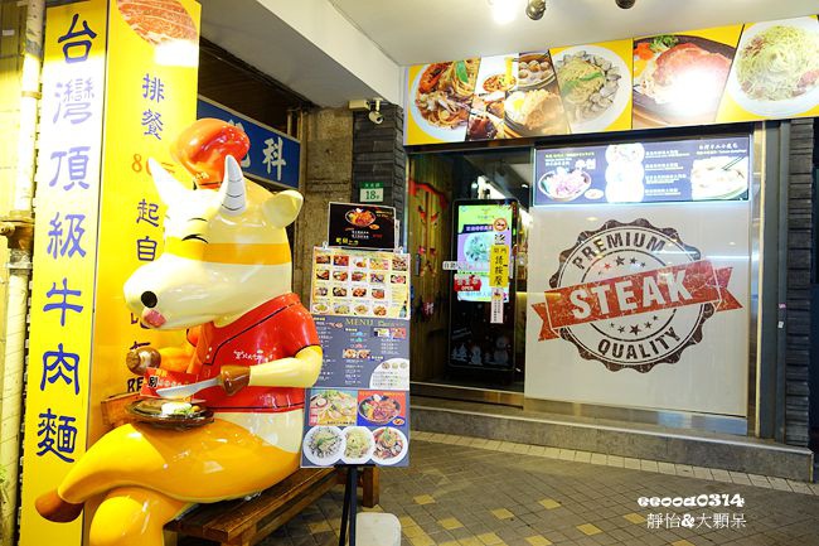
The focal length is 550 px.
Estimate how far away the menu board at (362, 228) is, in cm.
242.0
